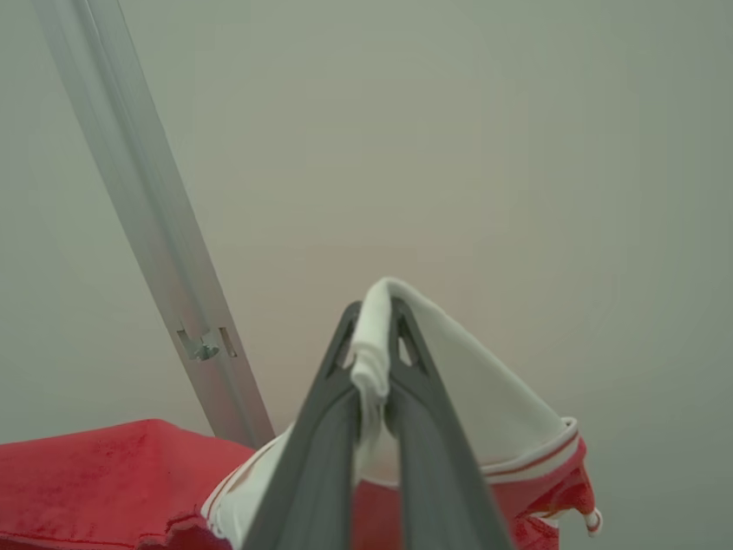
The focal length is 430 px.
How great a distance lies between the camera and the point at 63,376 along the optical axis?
485 mm

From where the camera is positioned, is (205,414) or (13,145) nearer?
(13,145)

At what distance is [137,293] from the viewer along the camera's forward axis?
43.0 centimetres

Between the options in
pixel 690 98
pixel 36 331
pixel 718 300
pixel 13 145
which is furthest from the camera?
pixel 36 331

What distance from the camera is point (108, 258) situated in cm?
41.9

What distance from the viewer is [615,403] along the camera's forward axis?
1.291 ft

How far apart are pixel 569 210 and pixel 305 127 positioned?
0.222 m

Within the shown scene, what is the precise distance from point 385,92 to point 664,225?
0.242 m

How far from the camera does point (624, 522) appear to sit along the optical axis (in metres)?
0.438

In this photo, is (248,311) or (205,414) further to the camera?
(205,414)

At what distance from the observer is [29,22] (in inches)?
13.75

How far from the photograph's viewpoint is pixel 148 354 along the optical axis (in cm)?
45.4

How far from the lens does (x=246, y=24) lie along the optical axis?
1.082 ft

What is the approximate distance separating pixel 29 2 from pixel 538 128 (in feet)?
1.419

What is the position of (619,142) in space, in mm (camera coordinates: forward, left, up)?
(321, -190, 99)

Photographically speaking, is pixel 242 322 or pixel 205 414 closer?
pixel 242 322

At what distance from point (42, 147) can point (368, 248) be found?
0.319m

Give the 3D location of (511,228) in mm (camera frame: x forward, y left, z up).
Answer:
(354, -119, 38)

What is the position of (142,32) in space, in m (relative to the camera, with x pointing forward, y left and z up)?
(0.342, 0.183, 0.198)

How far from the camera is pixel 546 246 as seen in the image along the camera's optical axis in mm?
355

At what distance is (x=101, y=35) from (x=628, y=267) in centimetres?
47.6

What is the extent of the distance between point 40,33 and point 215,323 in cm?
29.6

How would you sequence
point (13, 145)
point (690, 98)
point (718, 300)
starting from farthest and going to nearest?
point (13, 145), point (718, 300), point (690, 98)
